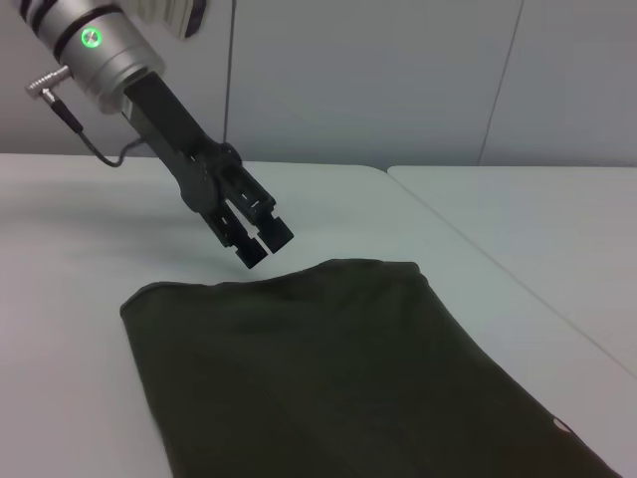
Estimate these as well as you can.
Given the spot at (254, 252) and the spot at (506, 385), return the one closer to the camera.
the spot at (506, 385)
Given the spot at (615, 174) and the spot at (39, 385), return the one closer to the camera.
the spot at (39, 385)
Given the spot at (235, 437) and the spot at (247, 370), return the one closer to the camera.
the spot at (235, 437)
